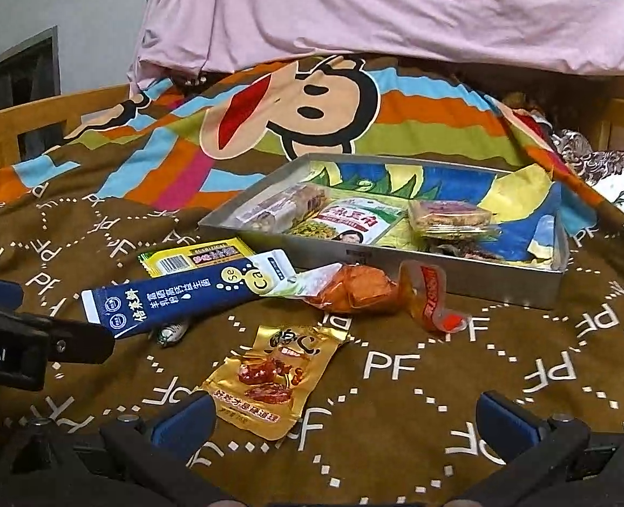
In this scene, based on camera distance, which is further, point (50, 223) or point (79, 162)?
point (79, 162)

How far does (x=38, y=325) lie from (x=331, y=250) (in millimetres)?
247

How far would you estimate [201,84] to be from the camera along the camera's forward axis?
93.4 cm

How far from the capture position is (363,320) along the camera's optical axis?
277mm

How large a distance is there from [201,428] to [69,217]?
1.295 ft

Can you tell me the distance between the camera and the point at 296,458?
0.568 ft

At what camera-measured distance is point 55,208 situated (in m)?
0.39

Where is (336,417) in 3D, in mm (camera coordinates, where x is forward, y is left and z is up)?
(196, -12, -84)

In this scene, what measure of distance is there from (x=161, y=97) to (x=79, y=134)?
27.0 cm

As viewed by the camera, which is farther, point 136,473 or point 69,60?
point 69,60

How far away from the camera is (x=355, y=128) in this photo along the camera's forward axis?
63.6cm

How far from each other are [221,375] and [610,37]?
2.718ft

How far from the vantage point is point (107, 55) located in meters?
1.20

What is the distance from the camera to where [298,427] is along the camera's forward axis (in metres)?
0.19

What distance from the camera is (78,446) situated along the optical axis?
0.07 m

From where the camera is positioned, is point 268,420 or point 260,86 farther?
point 260,86

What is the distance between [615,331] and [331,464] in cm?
19.0

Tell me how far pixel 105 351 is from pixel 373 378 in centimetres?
14.4

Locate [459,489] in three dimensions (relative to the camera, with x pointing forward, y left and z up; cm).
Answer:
(13.8, -6.0, -9.7)

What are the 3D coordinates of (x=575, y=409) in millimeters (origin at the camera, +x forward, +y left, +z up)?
(160, -132, -76)

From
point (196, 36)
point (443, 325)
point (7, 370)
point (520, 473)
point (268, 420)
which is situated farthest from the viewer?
point (196, 36)

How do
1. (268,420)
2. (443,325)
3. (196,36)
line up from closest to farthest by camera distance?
(268,420) → (443,325) → (196,36)

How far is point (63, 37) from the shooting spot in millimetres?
1203
